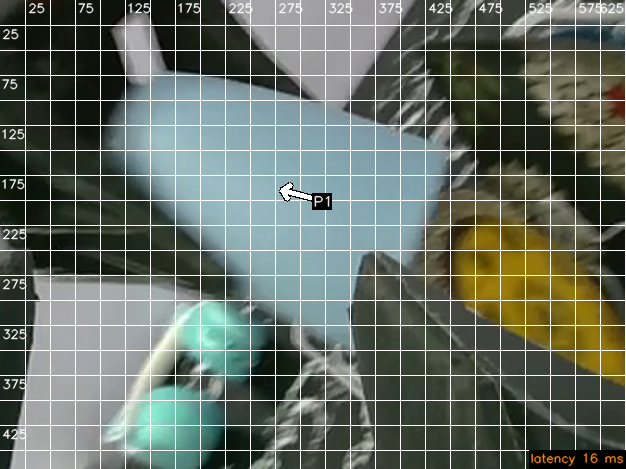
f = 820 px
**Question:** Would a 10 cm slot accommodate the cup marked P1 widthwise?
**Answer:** Yes.

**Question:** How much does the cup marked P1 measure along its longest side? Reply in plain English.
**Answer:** Taking its longest dimension, the cup marked P1 measures about 10.8 cm.

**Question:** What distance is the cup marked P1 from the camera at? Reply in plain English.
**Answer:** The depth of the cup marked P1 is 25.2 cm.

